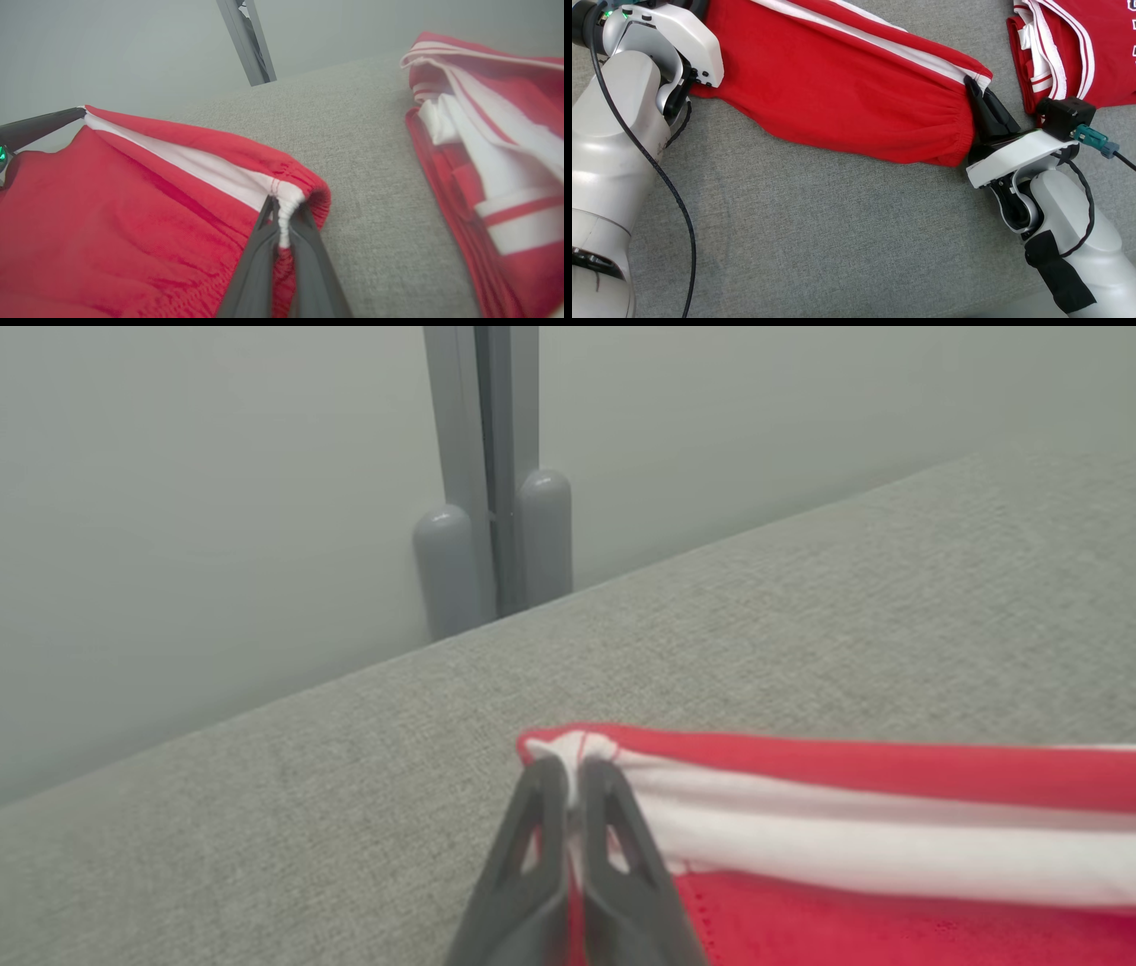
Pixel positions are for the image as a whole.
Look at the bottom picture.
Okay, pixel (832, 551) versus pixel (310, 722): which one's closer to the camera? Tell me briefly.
Of pixel (832, 551) and pixel (310, 722), the shallower in depth is pixel (310, 722).
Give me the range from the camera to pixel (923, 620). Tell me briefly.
Looking through the camera, pixel (923, 620) is about 19.7 centimeters away.
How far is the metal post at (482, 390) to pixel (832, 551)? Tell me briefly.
The vector from the metal post at (482, 390) to pixel (832, 551) has a length of 26.3 centimeters.
